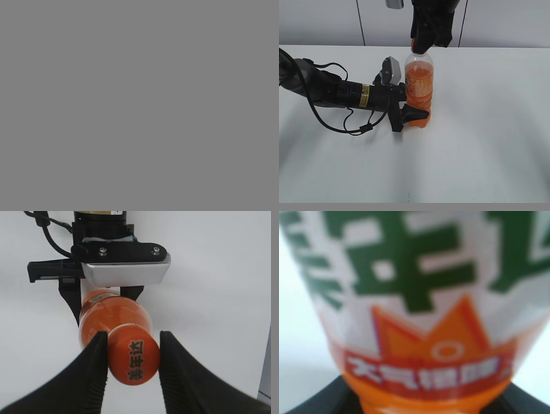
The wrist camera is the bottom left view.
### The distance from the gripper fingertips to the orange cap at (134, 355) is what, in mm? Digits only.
14

